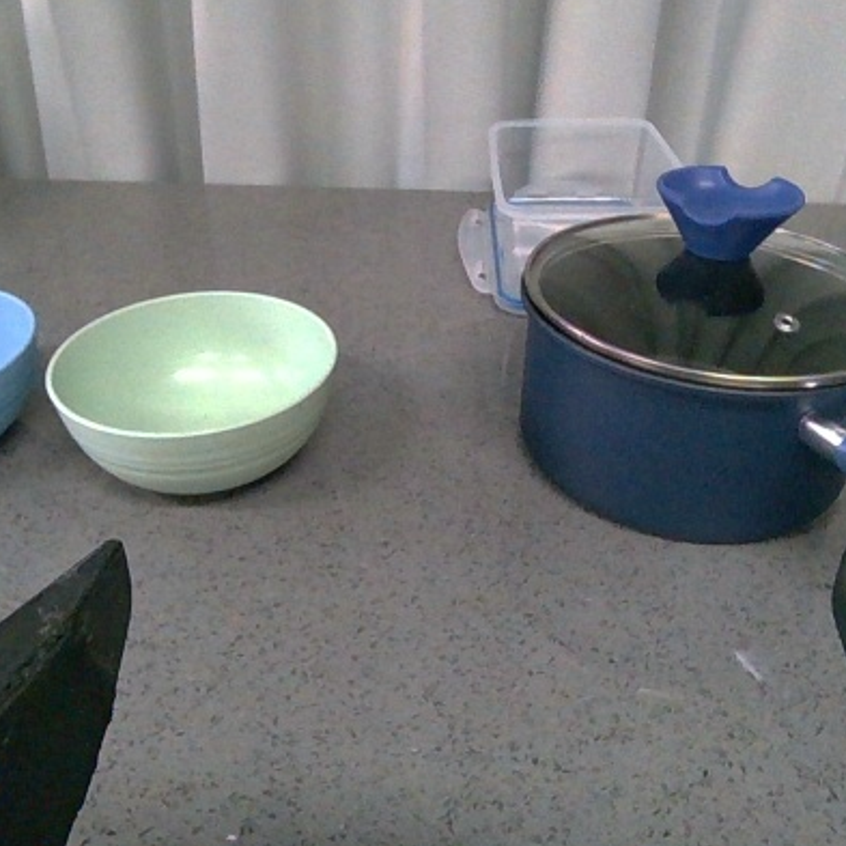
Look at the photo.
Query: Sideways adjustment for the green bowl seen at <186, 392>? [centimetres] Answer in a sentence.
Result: Laterally, the green bowl seen at <186, 392> lies away from the gripper tips by 12.1 cm to the left.
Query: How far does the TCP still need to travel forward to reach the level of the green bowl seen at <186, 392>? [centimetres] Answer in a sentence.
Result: Looking down the gripper's axis, the fingertips are behind the green bowl seen at <186, 392> by 31.5 cm.
